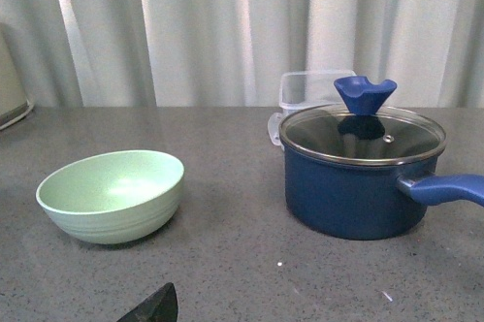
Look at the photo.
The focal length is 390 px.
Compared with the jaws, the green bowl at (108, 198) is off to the left.
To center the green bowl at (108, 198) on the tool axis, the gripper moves 22.0 centimeters to the left and 13.6 centimeters down.
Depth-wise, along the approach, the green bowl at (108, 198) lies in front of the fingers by 29.9 centimeters.
